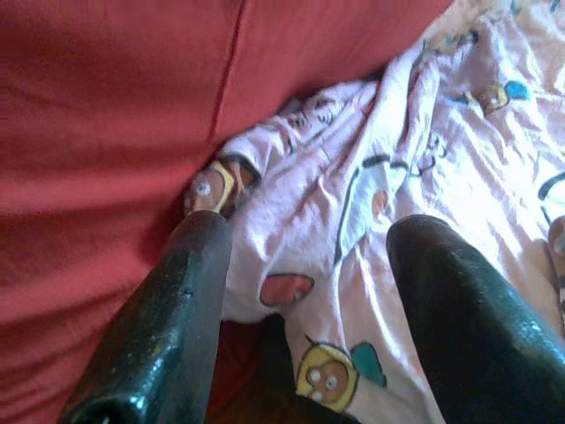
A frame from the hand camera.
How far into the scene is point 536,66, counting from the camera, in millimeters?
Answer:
approximately 669 millimeters
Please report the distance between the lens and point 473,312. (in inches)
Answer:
approximately 2.5 inches
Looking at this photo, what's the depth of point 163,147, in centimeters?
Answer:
approximately 21.7 centimeters
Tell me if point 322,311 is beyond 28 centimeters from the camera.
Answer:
yes
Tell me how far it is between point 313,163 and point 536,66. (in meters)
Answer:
approximately 0.579 meters
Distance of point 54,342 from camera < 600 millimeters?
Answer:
yes
